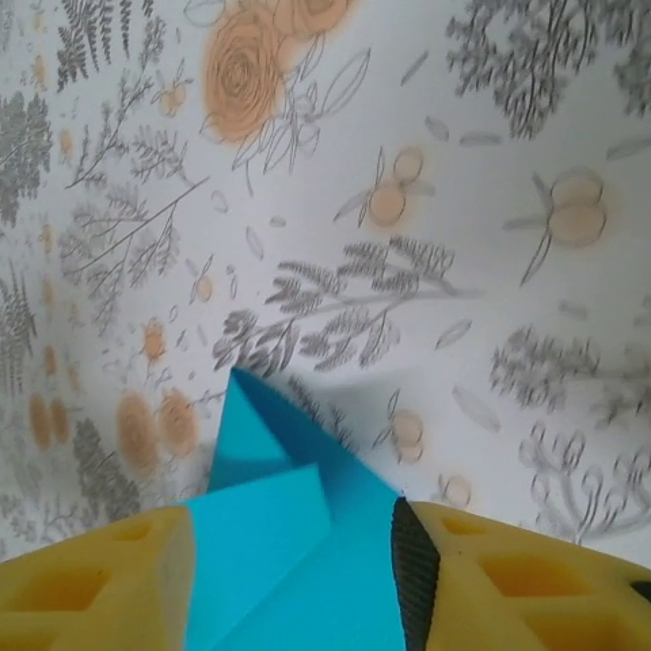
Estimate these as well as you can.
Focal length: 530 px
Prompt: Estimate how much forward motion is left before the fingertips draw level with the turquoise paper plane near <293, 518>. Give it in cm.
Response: 3.6

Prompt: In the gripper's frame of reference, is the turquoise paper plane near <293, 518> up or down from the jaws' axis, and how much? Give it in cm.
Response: 3.4 down

